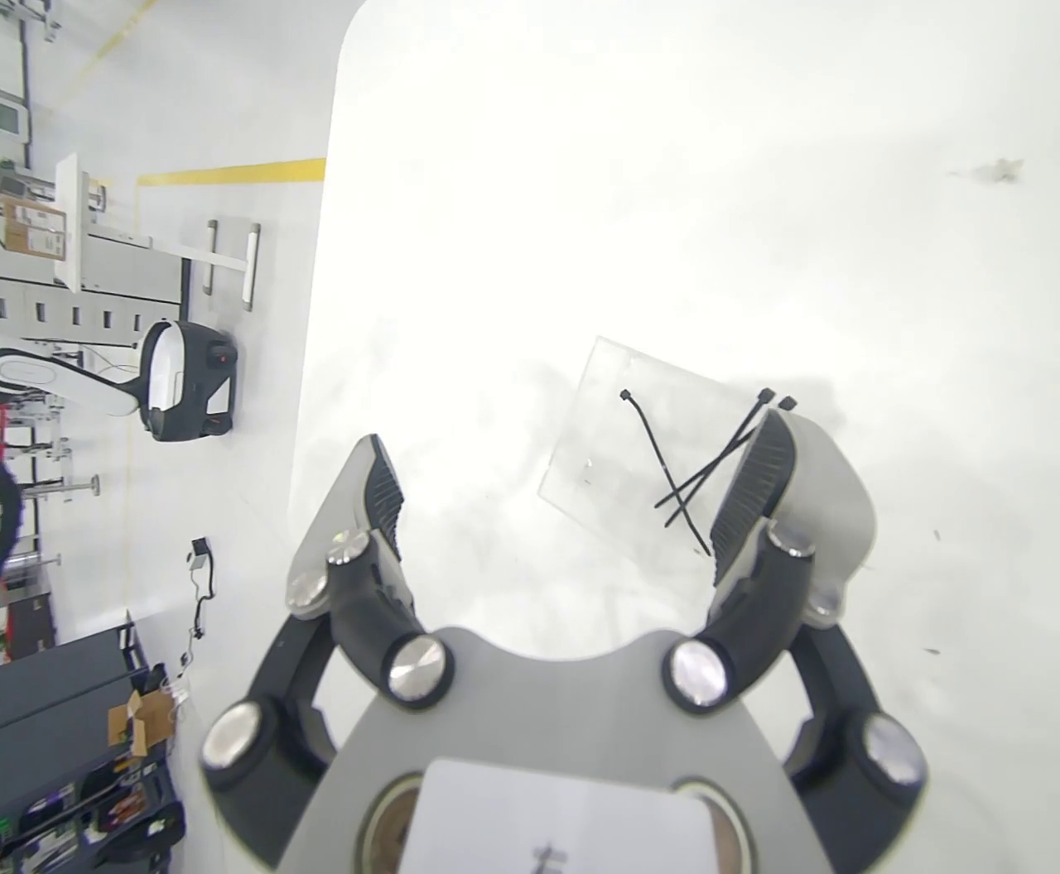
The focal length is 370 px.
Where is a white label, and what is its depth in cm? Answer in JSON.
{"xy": [549, 814], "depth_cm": 4.2}
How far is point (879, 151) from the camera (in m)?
0.15
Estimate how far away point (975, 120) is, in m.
0.14
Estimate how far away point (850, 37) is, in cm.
15.9
